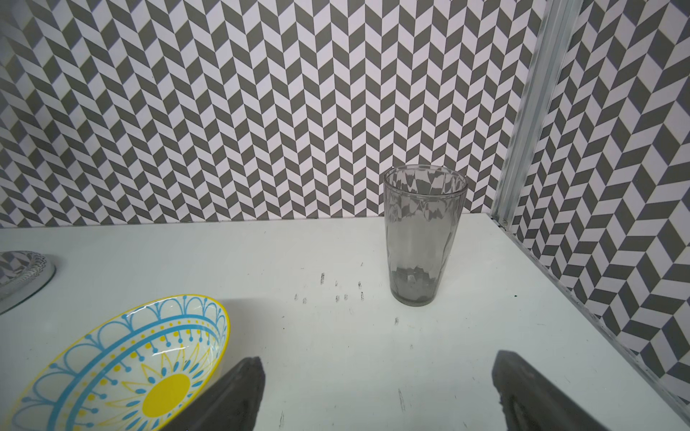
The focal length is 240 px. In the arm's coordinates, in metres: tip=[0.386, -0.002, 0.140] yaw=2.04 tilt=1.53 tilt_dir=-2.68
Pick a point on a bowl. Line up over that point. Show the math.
Bowl: at (93, 358)
Where the gripper would land: below the picture
Error right in the picture ≈ -0.229 m
Error up in the picture ≈ 0.064 m
Picture right, in the arm's axes = (cos(yaw), sin(yaw)) = (cos(2.04), sin(2.04)) = (-0.452, 0.892)
Picture up, in the arm's axes = (-sin(yaw), cos(yaw)) = (-0.892, -0.452)
Move = error right * picture right + error up * picture up = -0.229 * (-0.452, 0.892) + 0.064 * (-0.892, -0.452) = (0.046, -0.233) m
Target = tip + move = (0.386, -0.002) + (0.046, -0.233) = (0.432, -0.235) m
Distance to move = sqrt(0.046^2 + (-0.233)^2) = 0.237 m
Already lined up (within 0.02 m)? 0.237 >= 0.02, so no
